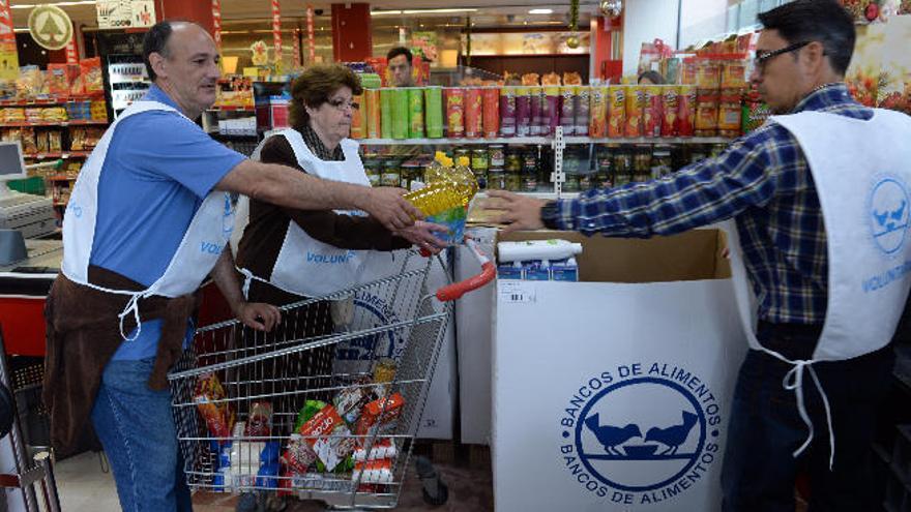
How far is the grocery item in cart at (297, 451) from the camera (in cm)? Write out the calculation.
Edges: (298, 434), (298, 473)
Actual size ≈ 12.1 cm
Apparent size = 473 − 434 = 39 px
Focal length ≈ 700 px
Depth = focal length × actual size ÷ apparent size = 700 × 12.1 ÷ 39 = 217.2 cm
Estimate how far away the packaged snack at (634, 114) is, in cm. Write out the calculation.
Edges: (636, 85), (633, 138)
Actual size ≈ 30.5 cm
Apparent size = √((636 − 633)² + (138 − 85)²) = 53 px
Depth = focal length × actual size ÷ apparent size = 700 × 30.5 ÷ 53 = 402.8 cm
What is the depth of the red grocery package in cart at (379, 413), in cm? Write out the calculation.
Edges: (356, 423), (403, 406)
Actual size ≈ 15.7 cm
Apparent size = √((403 − 356)² + (423 − 406)²) = 50 px
Depth = focal length × actual size ÷ apparent size = 700 × 15.7 ÷ 50 = 219.8 cm
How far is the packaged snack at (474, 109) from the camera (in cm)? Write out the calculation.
Edges: (473, 87), (473, 138)
Actual size ≈ 29.2 cm
Apparent size = 138 − 87 = 51 px
Depth = focal length × actual size ÷ apparent size = 700 × 29.2 ÷ 51 = 400.8 cm
